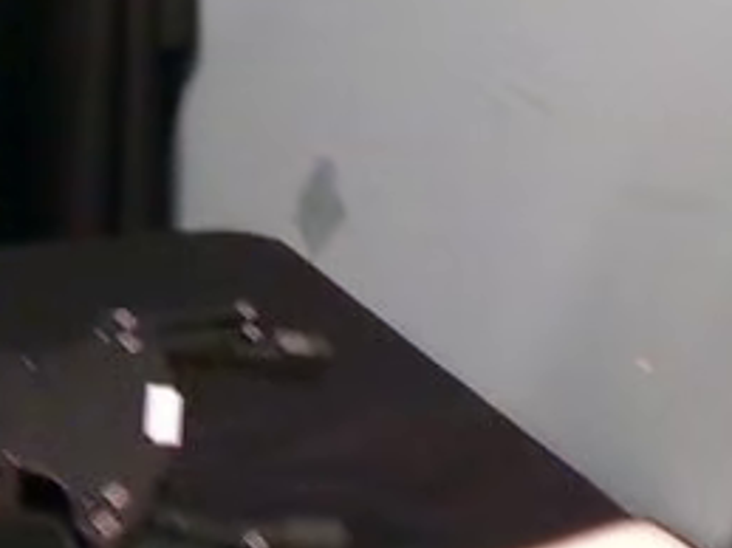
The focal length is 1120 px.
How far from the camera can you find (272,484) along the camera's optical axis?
564mm

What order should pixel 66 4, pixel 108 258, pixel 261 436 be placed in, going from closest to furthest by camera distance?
pixel 261 436
pixel 108 258
pixel 66 4

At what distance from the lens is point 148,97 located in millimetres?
995

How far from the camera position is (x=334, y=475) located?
57.3 cm

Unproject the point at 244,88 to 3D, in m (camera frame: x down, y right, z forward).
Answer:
(-0.147, -0.093, 0.916)

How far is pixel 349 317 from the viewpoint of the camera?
75.9cm

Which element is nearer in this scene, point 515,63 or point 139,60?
point 515,63

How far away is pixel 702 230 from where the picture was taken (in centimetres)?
51.4

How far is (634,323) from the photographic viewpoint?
560 mm

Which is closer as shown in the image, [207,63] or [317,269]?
[317,269]

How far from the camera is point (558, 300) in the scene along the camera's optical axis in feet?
2.003

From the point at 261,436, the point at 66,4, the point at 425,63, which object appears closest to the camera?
the point at 261,436

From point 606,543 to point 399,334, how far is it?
25.5 cm

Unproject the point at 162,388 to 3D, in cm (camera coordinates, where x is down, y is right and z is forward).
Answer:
(3.6, -6.2, 36.6)

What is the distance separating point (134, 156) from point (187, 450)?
1.546ft

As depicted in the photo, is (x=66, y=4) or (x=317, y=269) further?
(x=66, y=4)

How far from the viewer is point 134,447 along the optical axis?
34.7 cm

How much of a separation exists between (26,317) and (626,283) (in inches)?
14.93

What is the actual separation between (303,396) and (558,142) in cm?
20.4

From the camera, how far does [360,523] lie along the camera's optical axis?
538mm

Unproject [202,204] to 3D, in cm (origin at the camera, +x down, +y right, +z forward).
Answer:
(-6.0, -13.8, 100.9)

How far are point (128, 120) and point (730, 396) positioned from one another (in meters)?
0.636
